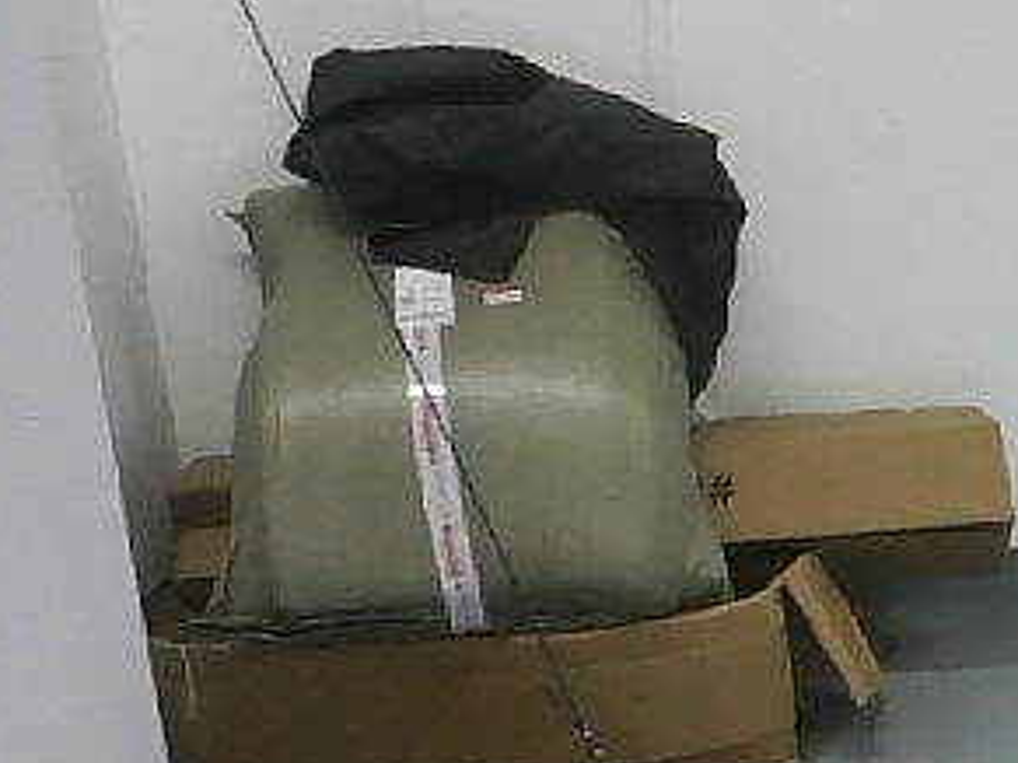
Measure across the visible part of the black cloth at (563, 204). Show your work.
True size ≈ 60.6 cm
Edge pixels: (307, 96), (736, 277)
Size in the image = √((736 - 307)² + (277 - 96)²) = 466 px
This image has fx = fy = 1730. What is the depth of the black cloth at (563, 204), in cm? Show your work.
Depth = focal length × true size / size in the image = 1730 × 60.6 / 466 = 225.0 cm
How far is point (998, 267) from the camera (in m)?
2.578
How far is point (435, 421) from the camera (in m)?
2.082
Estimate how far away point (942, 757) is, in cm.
226.2
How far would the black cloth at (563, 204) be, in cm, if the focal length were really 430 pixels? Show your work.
Depth = focal length × true size / size in the image = 430 × 60.6 / 466 = 55.9 cm
